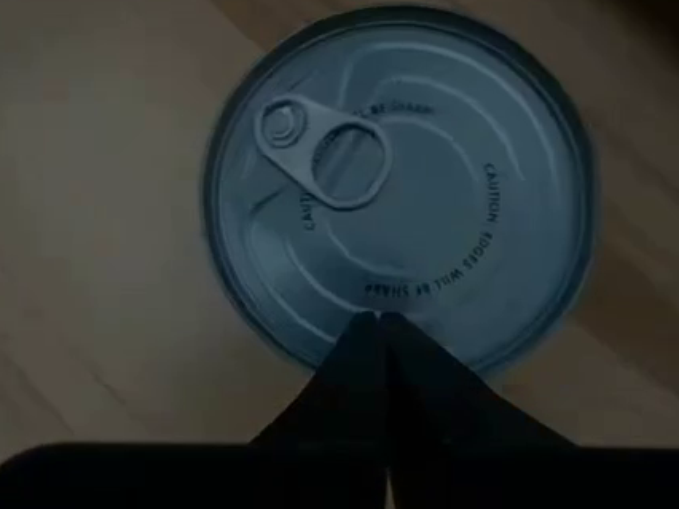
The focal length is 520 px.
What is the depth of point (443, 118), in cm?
11.4
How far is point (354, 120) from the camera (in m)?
0.11
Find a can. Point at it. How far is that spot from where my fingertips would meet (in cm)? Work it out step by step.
Where the fingertips would meet: at (376, 328), depth: about 10.9 cm
Can: at (404, 190), depth: about 11.4 cm
Forward = object depth - fingertip depth = 11.4 - 10.9 = 0.5 cm
Right of the fingertips: about 0.7 cm
Down from the fingertips: about -2.9 cm
Distance = sqrt(forward^2 + right^2 + down^2) = sqrt(0.5^2 + 0.7^2 + (-2.9)^2) = 3.0 cm
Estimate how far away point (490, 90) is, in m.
0.11
